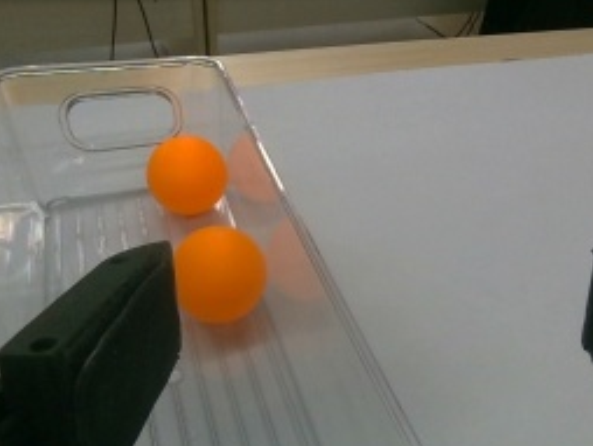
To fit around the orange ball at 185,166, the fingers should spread 3.8 centimetres.
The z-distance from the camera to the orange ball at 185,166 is 24.8 centimetres.
